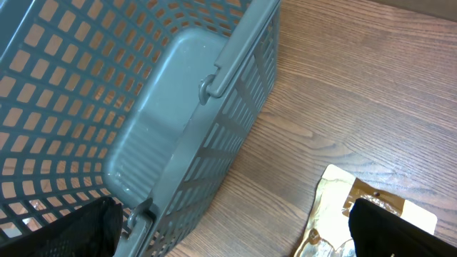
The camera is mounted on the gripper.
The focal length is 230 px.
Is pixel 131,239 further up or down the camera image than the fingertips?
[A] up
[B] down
[B]
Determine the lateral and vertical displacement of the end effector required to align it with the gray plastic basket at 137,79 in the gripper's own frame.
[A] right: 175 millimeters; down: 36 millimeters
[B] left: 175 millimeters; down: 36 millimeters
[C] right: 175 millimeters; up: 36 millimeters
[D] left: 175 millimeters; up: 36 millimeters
[B]
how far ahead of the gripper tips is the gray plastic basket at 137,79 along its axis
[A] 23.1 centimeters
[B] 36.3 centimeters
[B]
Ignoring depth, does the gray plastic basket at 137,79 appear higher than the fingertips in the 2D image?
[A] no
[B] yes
[B]
